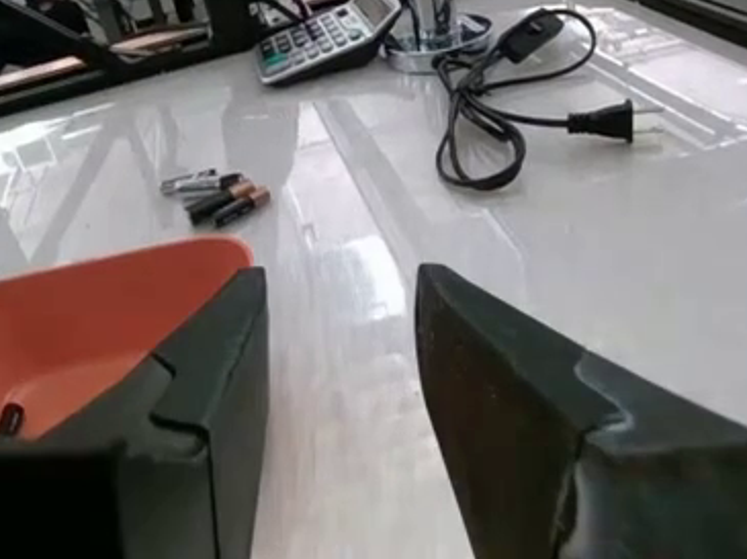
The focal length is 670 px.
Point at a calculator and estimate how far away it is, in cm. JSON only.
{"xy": [324, 46], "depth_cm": 61.9}
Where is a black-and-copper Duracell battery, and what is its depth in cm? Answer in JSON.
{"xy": [211, 203], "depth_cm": 43.8}
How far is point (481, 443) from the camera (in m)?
0.080
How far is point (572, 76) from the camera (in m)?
0.491
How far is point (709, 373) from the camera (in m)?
0.257
